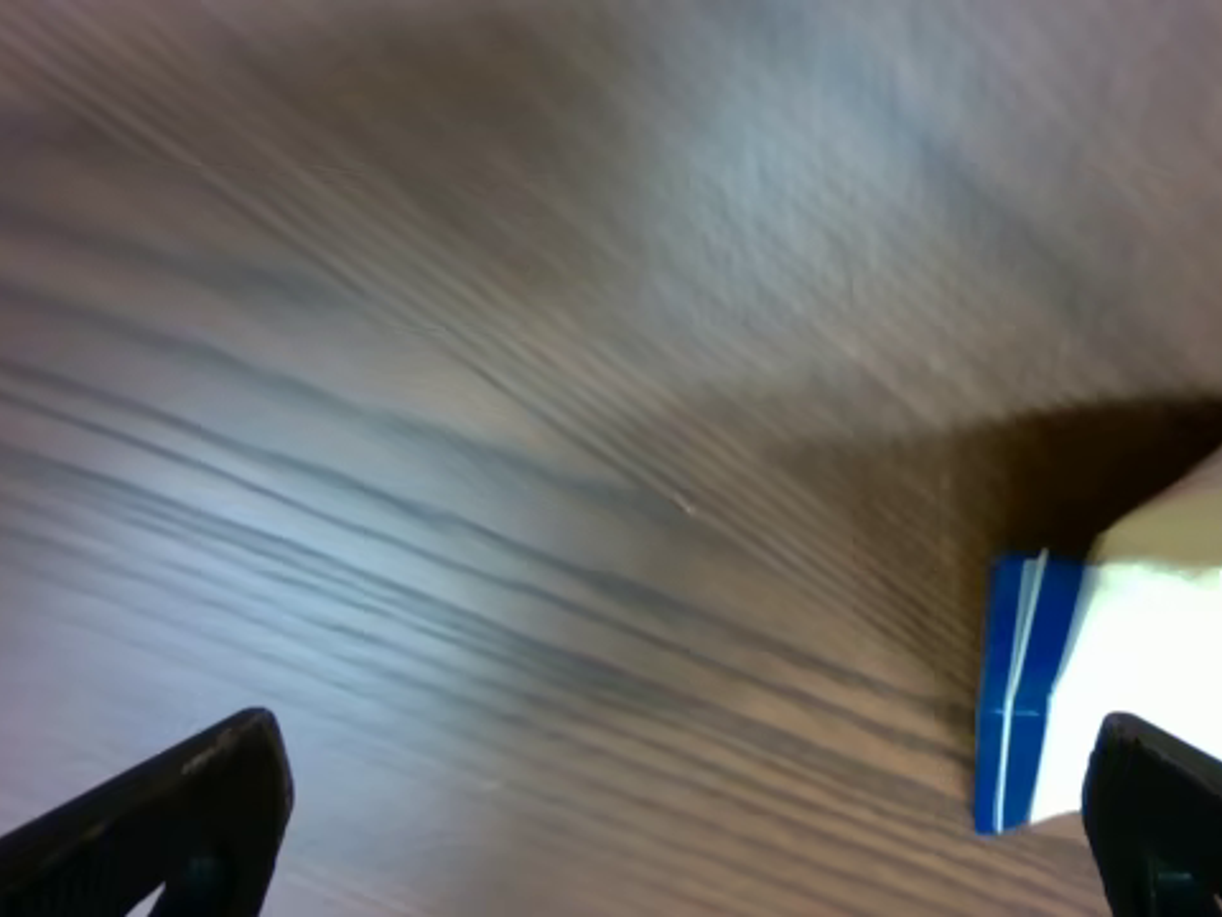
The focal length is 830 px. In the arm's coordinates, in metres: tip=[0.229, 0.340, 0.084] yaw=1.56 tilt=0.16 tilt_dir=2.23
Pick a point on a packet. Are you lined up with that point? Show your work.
Packet: at (1213, 607)
Spot straight below the gripper: (630, 479)
Error right in the image ≈ 0.114 m
Error up in the image ≈ -0.018 m
Image right, in the arm's axes = (cos(yaw), sin(yaw)) = (cos(1.56), sin(1.56)) = (0.011, 1.000)
Image up, in the arm's axes = (-sin(yaw), cos(yaw)) = (-1.000, 0.011)
Move = error right × image right + error up × image up = 0.114 × (0.011, 1.000) + (-0.018) × (-1.000, 0.011) = (0.019, 0.114) m
Target = tip + move = (0.229, 0.340) + (0.019, 0.114) = (0.248, 0.454) m
Length of the move = √(0.019² + 0.114²) = 0.116 m
Lined up (within 0.02 m)? 0.116 ≥ 0.02, so no
